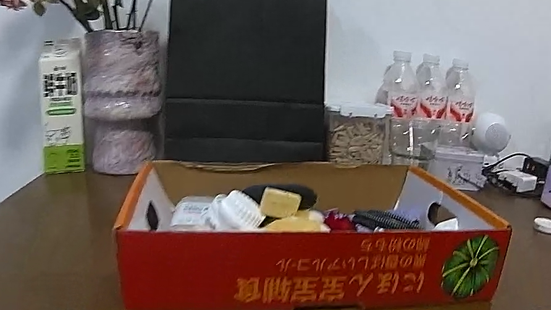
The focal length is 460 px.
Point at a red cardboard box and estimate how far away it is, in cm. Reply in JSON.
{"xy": [313, 271], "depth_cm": 34.7}
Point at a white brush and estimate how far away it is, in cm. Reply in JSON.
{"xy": [236, 209], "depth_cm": 39.6}
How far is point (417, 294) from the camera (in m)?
0.364
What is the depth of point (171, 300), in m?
0.351
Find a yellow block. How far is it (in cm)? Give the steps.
Position in the image: (280, 203)
Opposite edges: (260, 200), (298, 209)
Size in the image = √((298 - 260)² + (209 - 200)²) = 39 px
Real size ≈ 3.4 cm
Depth = focal length × real size / size in the image = 460 × 3.4 / 39 = 40.1 cm
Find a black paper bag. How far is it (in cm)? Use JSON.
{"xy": [246, 70], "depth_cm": 71.9}
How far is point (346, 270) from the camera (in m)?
0.349
